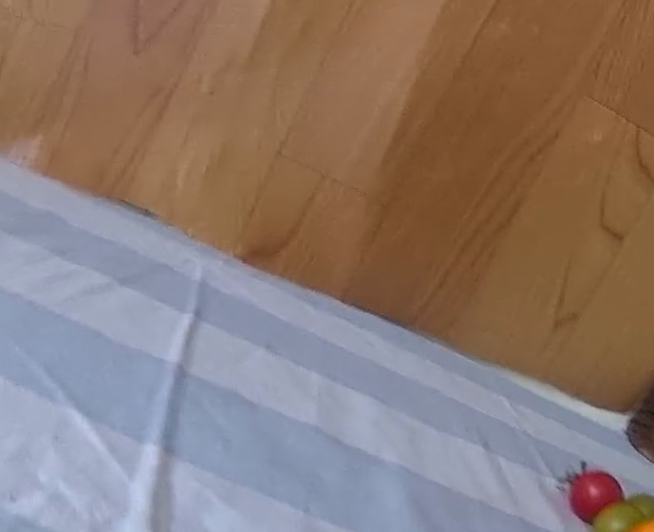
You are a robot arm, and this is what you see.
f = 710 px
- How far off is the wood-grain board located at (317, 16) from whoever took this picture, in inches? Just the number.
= 19.1
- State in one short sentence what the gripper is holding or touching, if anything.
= No gripper is visible in the photo, and nothing is seen being held.
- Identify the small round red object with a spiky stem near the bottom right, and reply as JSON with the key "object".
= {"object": "cherry tomato"}
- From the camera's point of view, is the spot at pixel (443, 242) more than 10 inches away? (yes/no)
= Yes
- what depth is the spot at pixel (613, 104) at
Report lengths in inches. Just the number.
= 19.6
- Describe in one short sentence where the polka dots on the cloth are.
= The cloth has no polka dots; it has wide stripes in pale grey-blue and white.
